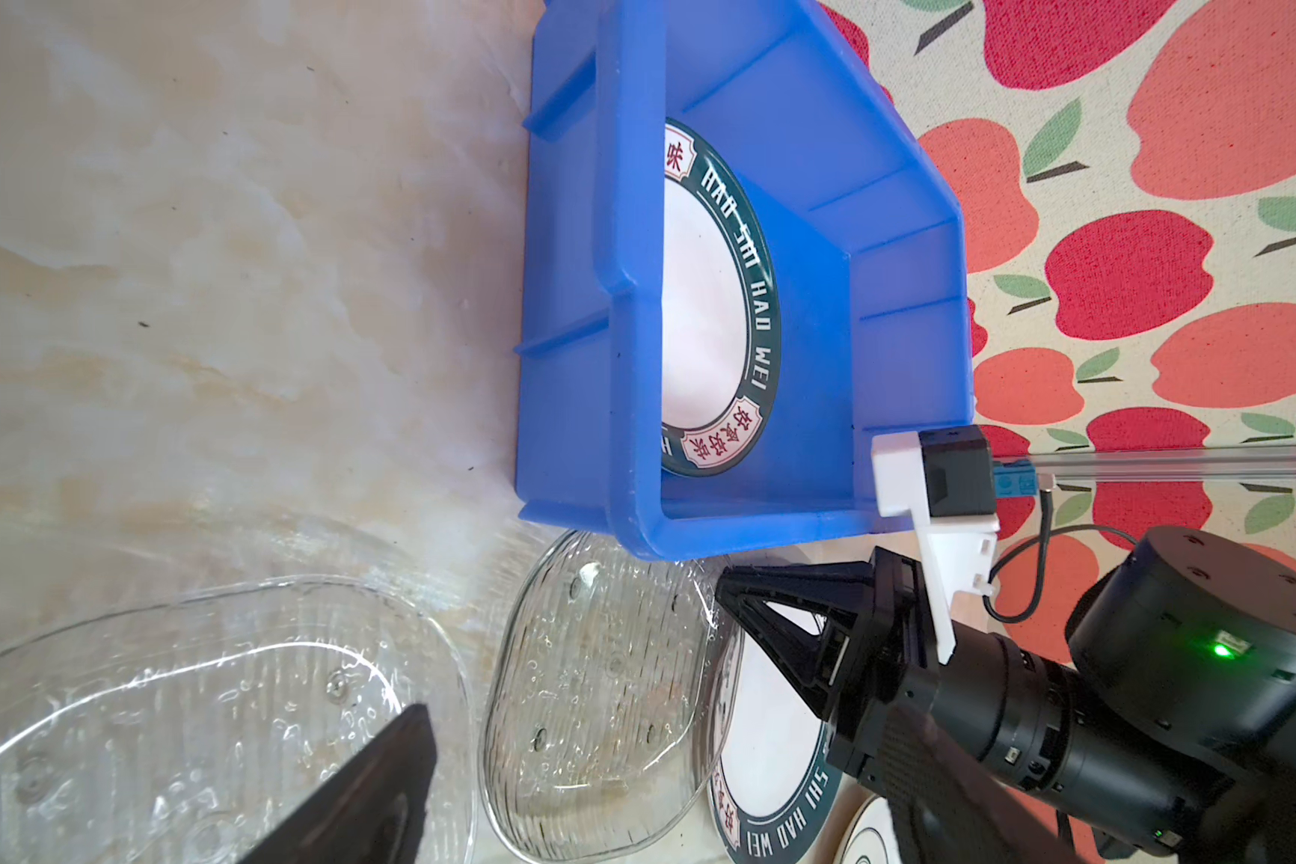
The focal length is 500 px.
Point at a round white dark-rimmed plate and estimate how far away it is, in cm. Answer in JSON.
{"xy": [718, 278], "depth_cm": 31.4}
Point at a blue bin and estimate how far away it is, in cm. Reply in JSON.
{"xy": [748, 69], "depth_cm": 26.9}
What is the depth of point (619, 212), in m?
0.15
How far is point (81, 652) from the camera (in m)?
0.13
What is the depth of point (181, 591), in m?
0.15
